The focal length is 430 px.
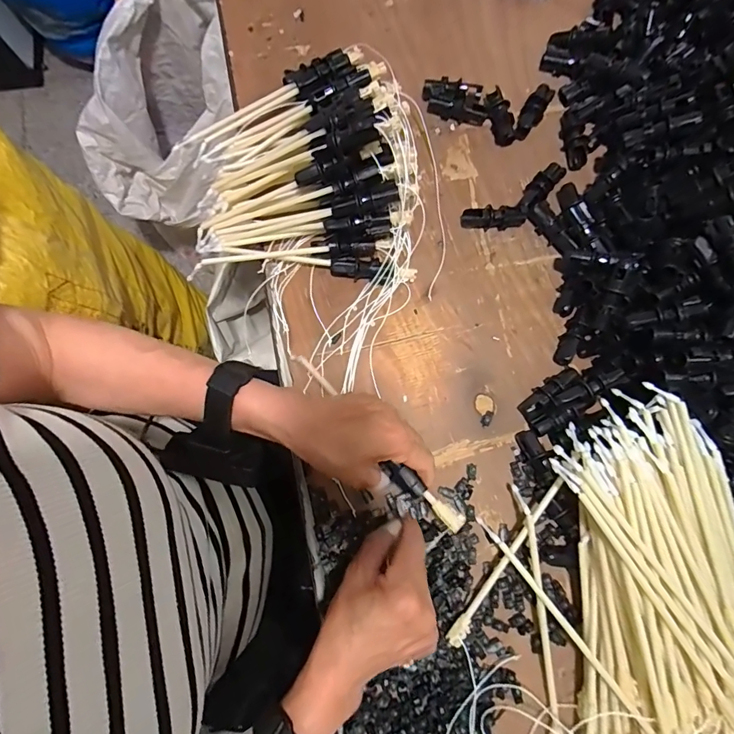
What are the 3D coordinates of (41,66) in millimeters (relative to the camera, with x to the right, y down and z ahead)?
(-896, -827, 1178)

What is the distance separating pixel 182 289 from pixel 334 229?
0.566 meters

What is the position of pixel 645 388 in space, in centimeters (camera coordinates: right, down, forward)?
(25.5, 2.0, 39.2)

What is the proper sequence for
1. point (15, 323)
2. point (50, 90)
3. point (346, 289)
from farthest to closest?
1. point (50, 90)
2. point (346, 289)
3. point (15, 323)

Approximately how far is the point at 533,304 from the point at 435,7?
0.393 meters

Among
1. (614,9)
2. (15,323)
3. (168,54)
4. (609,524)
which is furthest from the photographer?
(168,54)

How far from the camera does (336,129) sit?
0.386 m

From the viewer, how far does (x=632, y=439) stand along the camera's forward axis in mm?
372

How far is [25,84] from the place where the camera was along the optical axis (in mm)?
1210

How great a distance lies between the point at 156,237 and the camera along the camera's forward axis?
112.7 cm

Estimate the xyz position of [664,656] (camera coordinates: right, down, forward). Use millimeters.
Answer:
(232, 226, 334)

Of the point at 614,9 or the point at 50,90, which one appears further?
the point at 50,90

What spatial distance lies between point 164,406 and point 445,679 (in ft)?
1.088

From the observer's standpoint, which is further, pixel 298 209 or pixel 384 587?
pixel 298 209

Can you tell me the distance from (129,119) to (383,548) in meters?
0.830

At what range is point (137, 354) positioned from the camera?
307 millimetres

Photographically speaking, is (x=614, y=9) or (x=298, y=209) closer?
(x=298, y=209)

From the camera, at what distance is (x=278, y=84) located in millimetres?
484

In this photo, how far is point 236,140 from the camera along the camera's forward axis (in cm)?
46.0

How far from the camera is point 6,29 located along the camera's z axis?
1.055 metres

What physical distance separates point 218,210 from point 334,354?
192mm

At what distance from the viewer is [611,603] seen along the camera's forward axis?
1.185ft

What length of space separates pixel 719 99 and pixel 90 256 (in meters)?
0.727
